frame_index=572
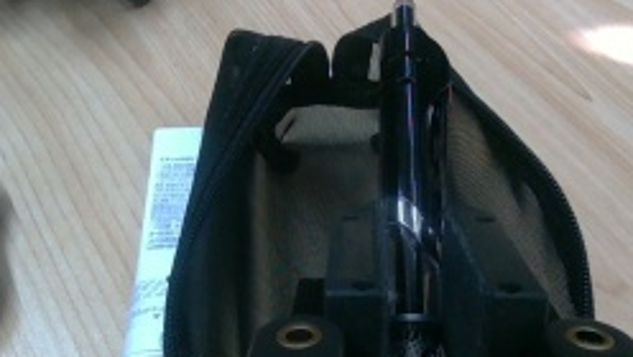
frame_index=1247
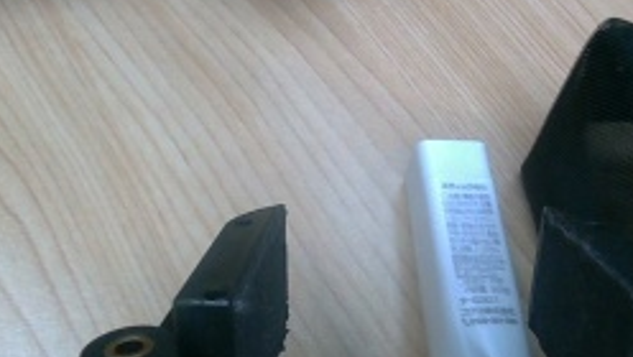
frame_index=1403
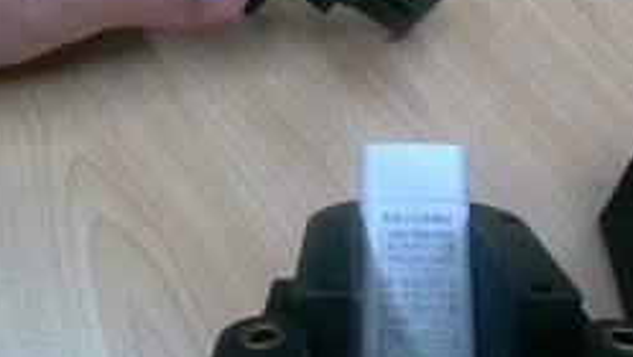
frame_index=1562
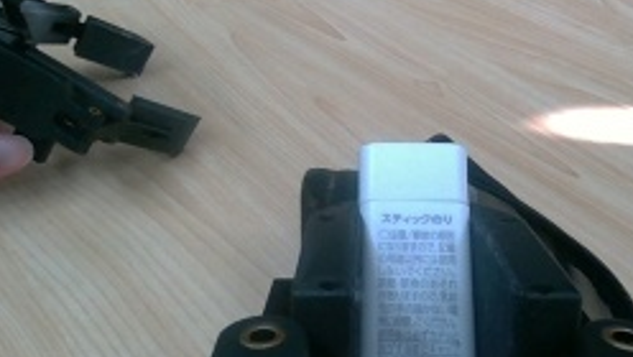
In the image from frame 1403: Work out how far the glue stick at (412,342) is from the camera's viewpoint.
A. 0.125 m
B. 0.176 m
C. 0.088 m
C
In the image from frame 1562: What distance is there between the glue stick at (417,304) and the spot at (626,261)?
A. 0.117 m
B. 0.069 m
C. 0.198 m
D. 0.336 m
C
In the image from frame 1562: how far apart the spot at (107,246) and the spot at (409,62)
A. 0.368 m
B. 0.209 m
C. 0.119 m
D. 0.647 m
B
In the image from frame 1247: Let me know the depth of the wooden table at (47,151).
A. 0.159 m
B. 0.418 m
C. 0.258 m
A
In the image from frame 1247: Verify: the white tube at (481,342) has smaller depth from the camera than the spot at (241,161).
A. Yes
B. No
A
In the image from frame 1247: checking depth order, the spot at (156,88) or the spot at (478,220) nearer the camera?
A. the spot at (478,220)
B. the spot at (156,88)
A
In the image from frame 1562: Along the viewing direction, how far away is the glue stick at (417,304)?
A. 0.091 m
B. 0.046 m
A
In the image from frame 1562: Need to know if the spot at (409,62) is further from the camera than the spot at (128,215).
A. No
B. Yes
B
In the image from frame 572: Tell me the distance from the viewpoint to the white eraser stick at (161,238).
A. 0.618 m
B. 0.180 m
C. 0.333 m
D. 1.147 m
B
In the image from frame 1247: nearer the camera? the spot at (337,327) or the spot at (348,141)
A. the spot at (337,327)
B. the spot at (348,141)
A
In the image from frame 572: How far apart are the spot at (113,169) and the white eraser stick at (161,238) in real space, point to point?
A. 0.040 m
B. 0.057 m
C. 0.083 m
B
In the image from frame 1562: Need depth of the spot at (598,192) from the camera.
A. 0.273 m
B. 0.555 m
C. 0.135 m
A
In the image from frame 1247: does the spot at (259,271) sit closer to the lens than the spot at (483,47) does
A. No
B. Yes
B
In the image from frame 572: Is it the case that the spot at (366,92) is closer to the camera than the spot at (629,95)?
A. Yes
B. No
A
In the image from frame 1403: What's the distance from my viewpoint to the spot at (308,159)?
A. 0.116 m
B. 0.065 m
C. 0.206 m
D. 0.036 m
C
